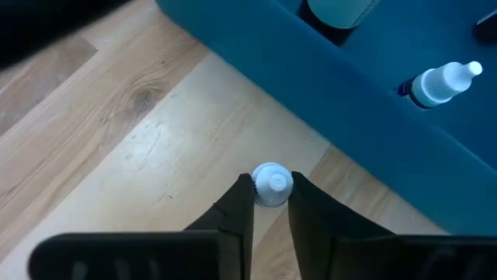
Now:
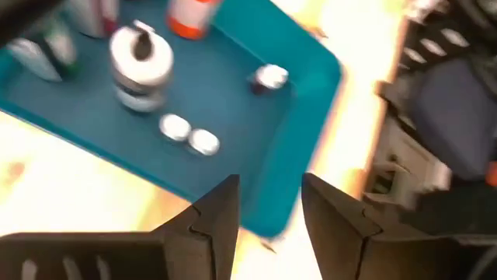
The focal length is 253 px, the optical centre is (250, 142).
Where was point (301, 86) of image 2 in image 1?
out of view
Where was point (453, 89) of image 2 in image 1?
out of view
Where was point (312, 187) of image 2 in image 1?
on the gripper
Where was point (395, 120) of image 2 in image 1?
out of view
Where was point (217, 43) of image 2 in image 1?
out of view
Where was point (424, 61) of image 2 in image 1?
out of view
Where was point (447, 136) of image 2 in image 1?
out of view
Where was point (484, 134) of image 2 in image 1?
out of view
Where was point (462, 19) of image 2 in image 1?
out of view
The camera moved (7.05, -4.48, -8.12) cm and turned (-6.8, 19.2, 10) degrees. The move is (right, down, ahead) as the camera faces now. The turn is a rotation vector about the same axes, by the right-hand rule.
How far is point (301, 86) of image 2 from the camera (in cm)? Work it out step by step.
Same point in image 1: out of view, so can't triangulate
Depth by eye ≈ 30.5 cm
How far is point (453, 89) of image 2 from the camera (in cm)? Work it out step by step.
Same point in image 1: out of view, so can't triangulate
Depth by eye ≈ 107.8 cm
